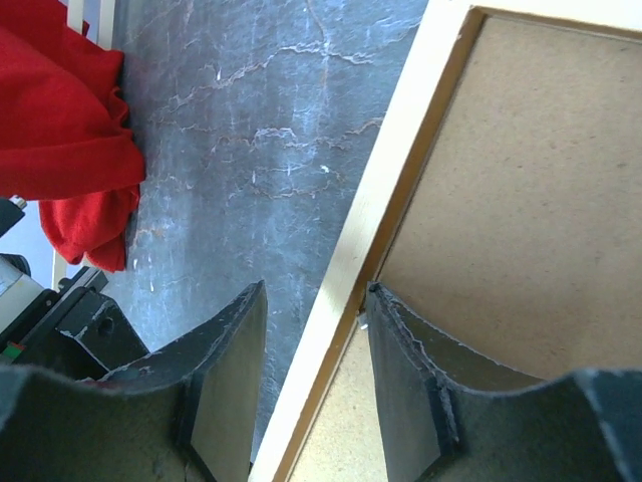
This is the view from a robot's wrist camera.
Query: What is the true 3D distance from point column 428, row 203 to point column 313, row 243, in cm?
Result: Roughly 7.2 cm
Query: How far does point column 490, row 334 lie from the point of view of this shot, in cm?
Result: Roughly 12.3 cm
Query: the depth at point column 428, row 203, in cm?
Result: Roughly 13.8 cm
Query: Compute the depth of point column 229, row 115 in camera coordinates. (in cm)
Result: Roughly 25.8 cm
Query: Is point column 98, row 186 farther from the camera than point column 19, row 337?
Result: Yes
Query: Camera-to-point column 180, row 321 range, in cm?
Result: Roughly 31.5 cm
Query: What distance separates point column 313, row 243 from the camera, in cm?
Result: Roughly 19.8 cm
